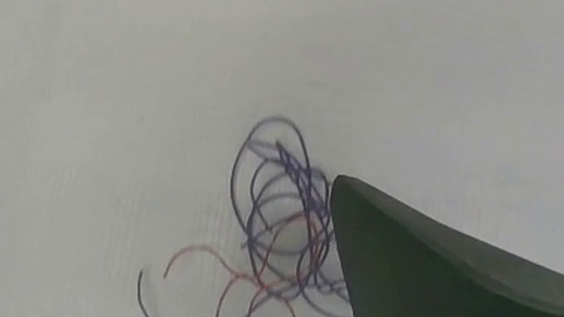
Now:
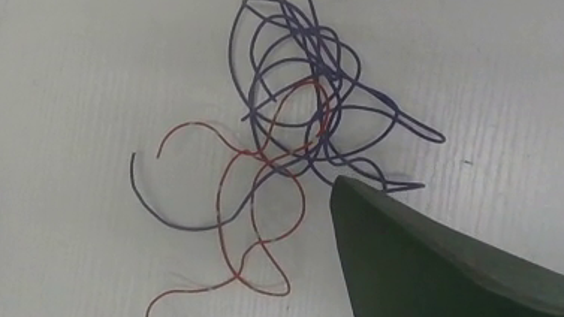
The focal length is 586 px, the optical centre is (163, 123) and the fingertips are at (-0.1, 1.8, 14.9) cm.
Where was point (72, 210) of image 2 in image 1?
out of view
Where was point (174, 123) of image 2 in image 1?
[179, 246]
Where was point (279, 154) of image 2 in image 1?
[273, 280]
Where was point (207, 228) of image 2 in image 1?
out of view
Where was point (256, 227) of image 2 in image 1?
out of view
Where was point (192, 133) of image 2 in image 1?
[195, 256]
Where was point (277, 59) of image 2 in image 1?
[273, 193]
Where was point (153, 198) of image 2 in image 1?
[157, 314]
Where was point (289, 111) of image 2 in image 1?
[283, 241]
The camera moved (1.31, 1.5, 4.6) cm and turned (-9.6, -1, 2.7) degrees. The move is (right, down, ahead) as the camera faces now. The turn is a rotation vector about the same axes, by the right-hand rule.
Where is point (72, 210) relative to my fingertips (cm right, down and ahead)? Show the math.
Match in image 1: out of view, so can't triangulate
Depth ≈ 36.6 cm
Right of the camera = (x − centre x) × depth / focal length = (72 − 163) × 36.6 / 586 = -5.7 cm
Down from the camera = (y − centre y) × depth / focal length = (210 − 123) × 36.6 / 586 = 5.4 cm
From the fingertips = (right, down, depth) − fingertips = (-5.7, 5.4, 36.6) − (-0.1, 1.8, 14.9) = (-5.6, 3.6, 21.7) cm
Between the fingers? no
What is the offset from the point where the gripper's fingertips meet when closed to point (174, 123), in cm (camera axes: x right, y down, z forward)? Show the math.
Match in image 1: (179, 246)
Lens distortion: small
With the camera's turn undone = (179, 246) rotated by (9.6, 1, -2.7) degrees = (192, 145)
Shift in y = 145 − 123 = 22 px
Pixels from centre = 145 − 123 = 22 px
Depth = (focal length × move down − pixels from centre × move ahead) / shift = (586 × 1.5 − 22 × 4.6) / 22 = (879 − 101.2) / 22 = 777.8 / 22 = 35.4 cm
Right of the camera = (x − centre x) × depth / focal length = (174 − 163) × 35.4 / 586 = 0.7 cm
Down from the camera = (y − centre y) × depth / focal length = (123 − 123) × 35.4 / 586 = 0.0 cm
From the fingertips = (right, down, depth) − fingertips = (0.7, 0.0, 35.4) − (-0.1, 1.8, 14.9) = (0.8, -1.8, 20.5) cm
Between the fingers? no
